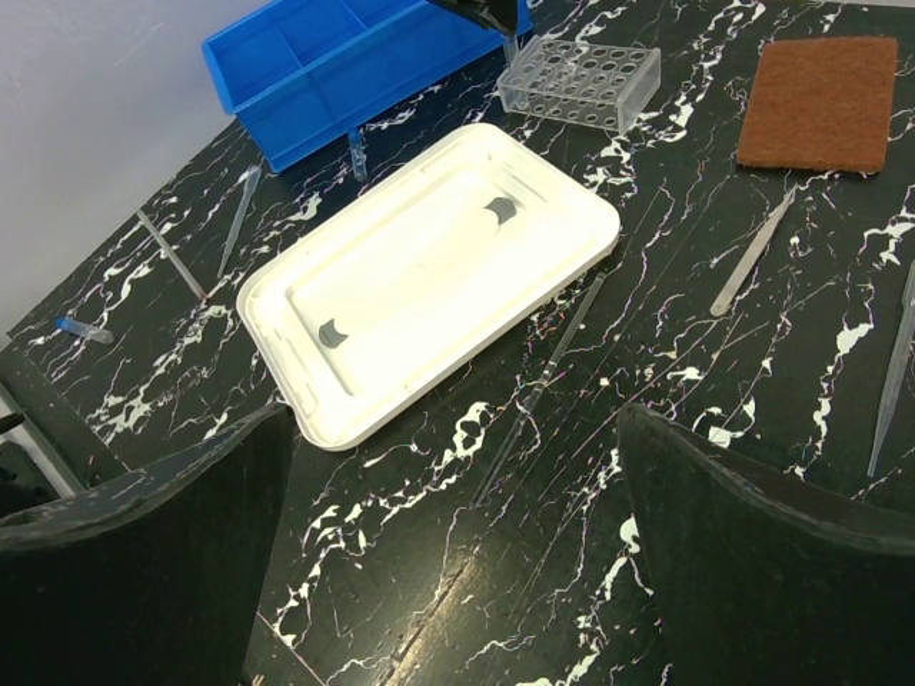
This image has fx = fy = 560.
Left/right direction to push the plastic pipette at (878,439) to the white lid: left.
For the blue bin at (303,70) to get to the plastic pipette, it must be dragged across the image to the right.
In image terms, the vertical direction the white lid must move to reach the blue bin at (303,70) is up.
